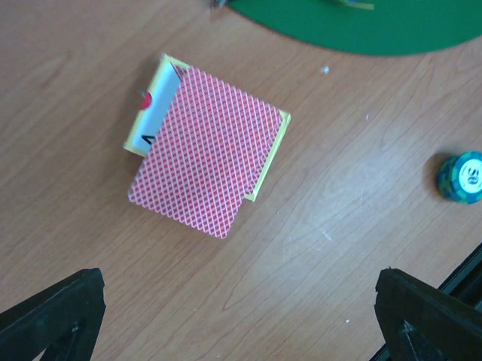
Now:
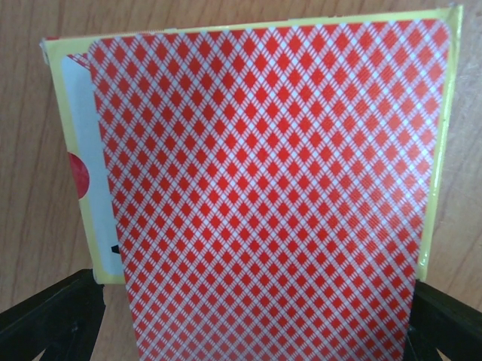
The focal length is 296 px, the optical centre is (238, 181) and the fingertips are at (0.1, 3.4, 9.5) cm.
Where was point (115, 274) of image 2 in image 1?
[135, 147]
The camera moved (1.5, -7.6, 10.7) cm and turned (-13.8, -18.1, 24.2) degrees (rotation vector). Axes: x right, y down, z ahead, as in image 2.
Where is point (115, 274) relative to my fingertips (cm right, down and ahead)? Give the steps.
Match in image 1: (135, 147)
Lens distortion: small
Without the rotation = (135, 147) rotated by (13.8, 18.1, -24.2) degrees = (209, 104)
Parallax in y = 104 - 274 = -170 px
Pixels from centre = 104 - 181 = -77 px
Depth = (focal length * move down - pixels from centre * move ahead) / parallax = (296 * (-7.6) - (-77) * 10.7) / (-170) = (-2249.6 - (-823.9)) / (-170) = -1425.7 / (-170) = 8.4 cm
Right of the camera = (x - centre x) * depth / focal length = (115 - 238) * 8.4 / 296 = -3.5 cm
Down from the camera = (y - centre y) * depth / focal length = (274 - 181) * 8.4 / 296 = 2.6 cm
From the fingertips = (right, down, depth) - fingertips = (-3.5, 2.6, 8.4) - (0.1, 3.4, 9.5) = (-3.6, -0.8, -1.1) cm
Between the fingers? maybe
